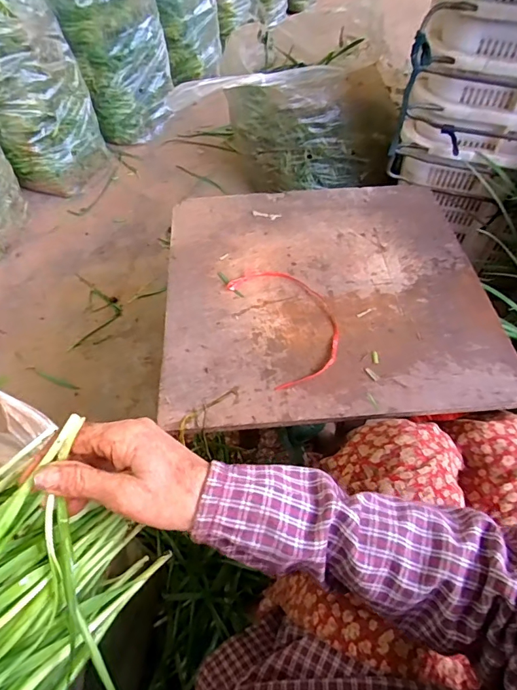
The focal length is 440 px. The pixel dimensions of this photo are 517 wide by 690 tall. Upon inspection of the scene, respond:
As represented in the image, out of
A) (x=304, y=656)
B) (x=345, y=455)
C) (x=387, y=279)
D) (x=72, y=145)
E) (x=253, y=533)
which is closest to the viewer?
(x=253, y=533)

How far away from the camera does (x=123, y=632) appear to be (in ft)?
1.808

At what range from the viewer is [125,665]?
55.6 cm

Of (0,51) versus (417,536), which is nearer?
(417,536)

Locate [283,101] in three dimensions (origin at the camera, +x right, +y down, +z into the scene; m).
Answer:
(0.058, -0.563, 1.000)

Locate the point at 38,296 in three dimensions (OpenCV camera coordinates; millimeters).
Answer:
(-545, -121, 1078)

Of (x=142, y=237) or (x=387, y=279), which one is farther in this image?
(x=142, y=237)

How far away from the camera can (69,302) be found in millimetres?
1062

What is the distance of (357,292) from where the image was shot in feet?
1.961

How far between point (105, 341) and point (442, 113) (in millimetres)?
832

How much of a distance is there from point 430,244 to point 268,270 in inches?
9.77

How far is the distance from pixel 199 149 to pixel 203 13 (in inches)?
17.84

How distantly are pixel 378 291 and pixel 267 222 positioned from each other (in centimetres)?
21.3

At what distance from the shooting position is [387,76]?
49.35 inches

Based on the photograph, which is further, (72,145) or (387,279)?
(72,145)

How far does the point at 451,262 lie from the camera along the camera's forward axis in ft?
2.031

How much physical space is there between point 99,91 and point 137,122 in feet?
0.426

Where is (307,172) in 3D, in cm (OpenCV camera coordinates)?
(12.5, -44.1, 111.1)

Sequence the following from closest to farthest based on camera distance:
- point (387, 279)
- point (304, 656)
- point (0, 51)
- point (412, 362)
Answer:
point (304, 656), point (412, 362), point (387, 279), point (0, 51)

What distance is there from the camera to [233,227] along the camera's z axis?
0.683 metres

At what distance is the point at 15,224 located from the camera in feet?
3.754

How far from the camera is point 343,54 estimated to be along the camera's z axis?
1.146 metres

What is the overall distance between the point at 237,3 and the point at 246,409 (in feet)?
5.764
